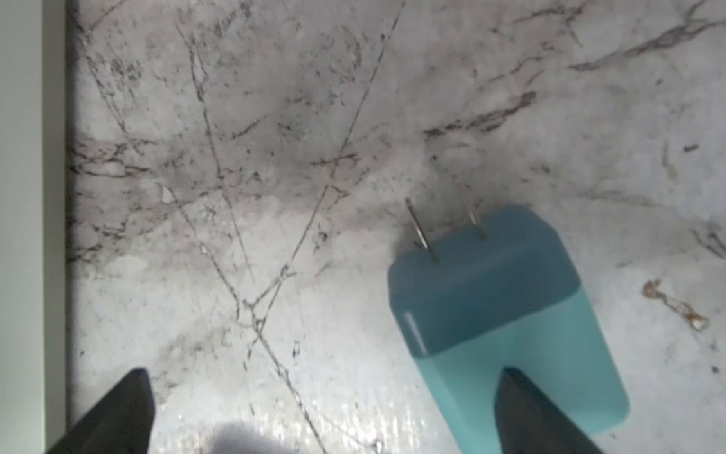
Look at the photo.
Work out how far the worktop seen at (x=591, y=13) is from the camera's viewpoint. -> 10.9 cm
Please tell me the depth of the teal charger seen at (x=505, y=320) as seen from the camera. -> 9.9 cm
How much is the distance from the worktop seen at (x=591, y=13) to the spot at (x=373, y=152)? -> 6.5 cm
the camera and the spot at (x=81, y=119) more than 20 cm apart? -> nope
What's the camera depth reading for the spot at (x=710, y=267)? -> 12.5 cm
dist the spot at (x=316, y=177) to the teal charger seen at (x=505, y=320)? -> 5.8 cm
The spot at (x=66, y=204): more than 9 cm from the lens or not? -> yep
